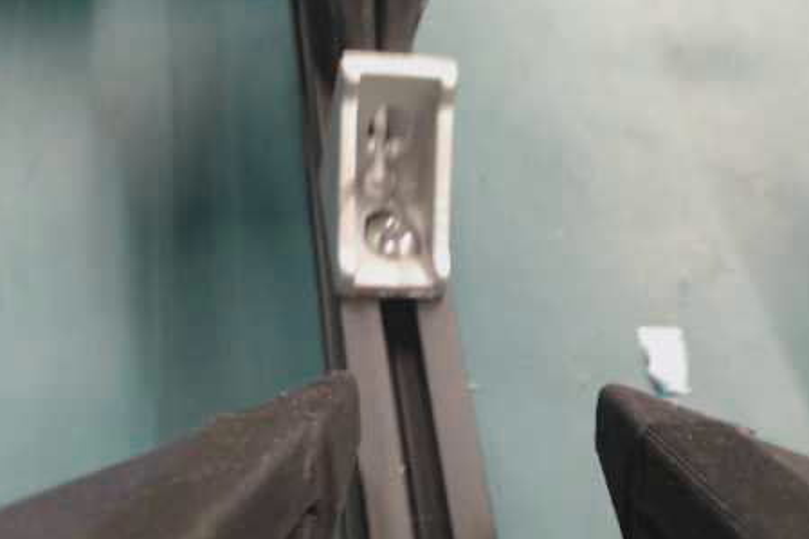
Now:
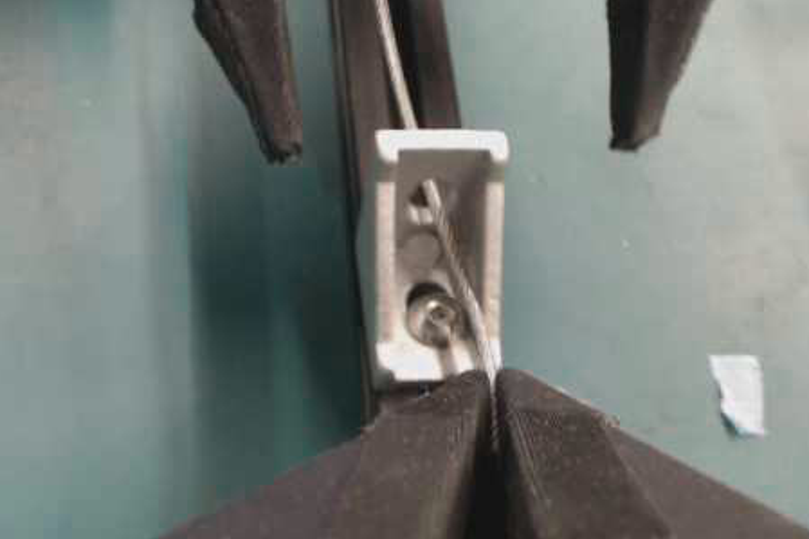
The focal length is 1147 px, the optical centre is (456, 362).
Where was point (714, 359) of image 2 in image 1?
[641, 330]
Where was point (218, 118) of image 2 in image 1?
[188, 116]
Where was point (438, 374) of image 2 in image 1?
[394, 281]
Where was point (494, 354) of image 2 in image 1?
[443, 266]
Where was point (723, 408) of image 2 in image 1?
[649, 370]
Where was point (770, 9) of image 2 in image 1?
[685, 55]
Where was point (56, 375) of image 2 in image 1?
[34, 318]
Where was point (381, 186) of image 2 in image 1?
[345, 103]
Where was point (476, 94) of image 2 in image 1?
hidden
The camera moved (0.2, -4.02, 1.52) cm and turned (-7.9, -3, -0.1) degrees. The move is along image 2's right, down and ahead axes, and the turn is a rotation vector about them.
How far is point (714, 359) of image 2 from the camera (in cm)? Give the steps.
In image 1: (641, 330)
Lens distortion: small
With the camera's turn undone = (641, 330) rotated by (7.9, 3, 0.1) degrees = (706, 169)
Parallax in y = 169 - 359 = -190 px
Pixels from centre = 169 - 362 = -193 px
Depth = (focal length · move down - pixels from centre · move ahead) / parallax = (1147 · (-4.02) - (-193) · 1.52) / (-190) = (-4610.94 - (-293.36)) / (-190) = -4317.58 / (-190) = 22.7 cm
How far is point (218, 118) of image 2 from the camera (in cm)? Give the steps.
In image 1: (188, 116)
Lens distortion: small
With the camera's turn undone = (188, 116) rotated by (7.9, 3, 0.1) degrees = (242, -52)
Parallax in y = -52 - 118 = -170 px
Pixels from centre = -52 - 362 = -414 px
Depth = (focal length · move down - pixels from centre · move ahead) / parallax = (1147 · (-4.02) - (-414) · 1.52) / (-170) = (-4610.94 - (-629.28)) / (-170) = -3981.66 / (-170) = 23.4 cm
